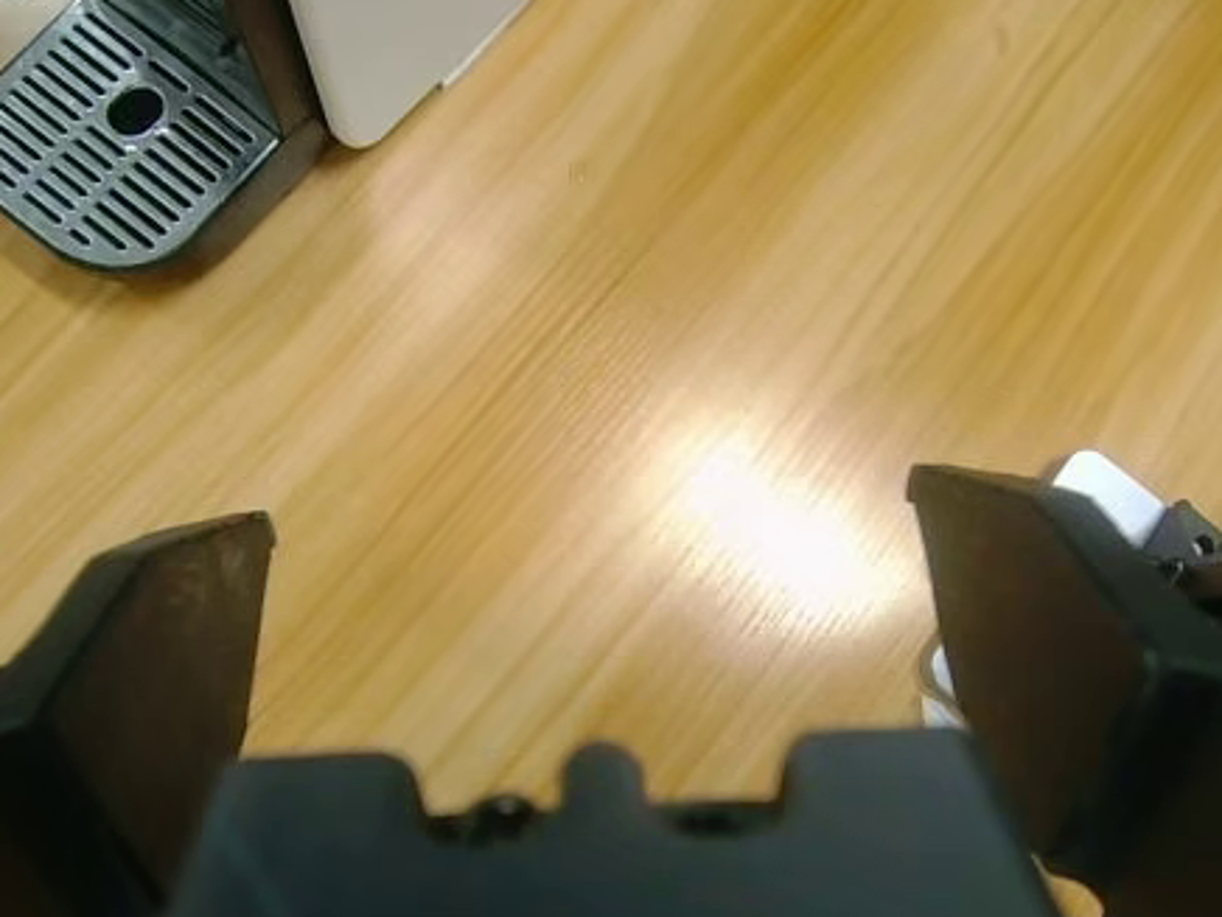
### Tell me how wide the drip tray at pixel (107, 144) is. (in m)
Around 0.083 m, I'd say.

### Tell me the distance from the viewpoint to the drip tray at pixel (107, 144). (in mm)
It's about 271 mm away.

